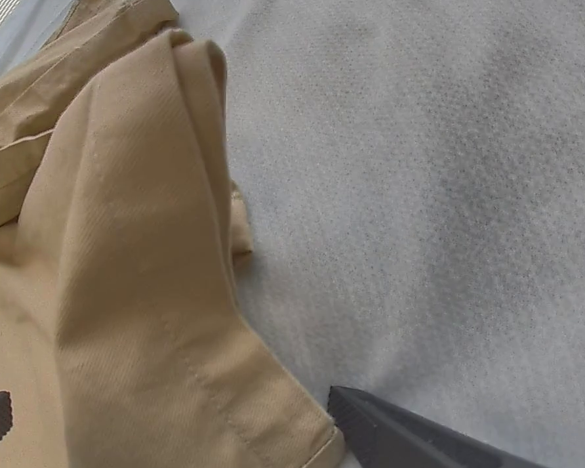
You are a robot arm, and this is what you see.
Need the farther of the spot at pixel x=340, y=60 and the spot at pixel x=67, y=47 from the camera.
Answer:
The spot at pixel x=67, y=47.
Estimate how far from the lens the spot at pixel x=28, y=446 is.
Answer:
Approximately 12.2 cm.
For this image, determine the depth of the spot at pixel x=290, y=64.
Answer:
Approximately 12.4 cm.
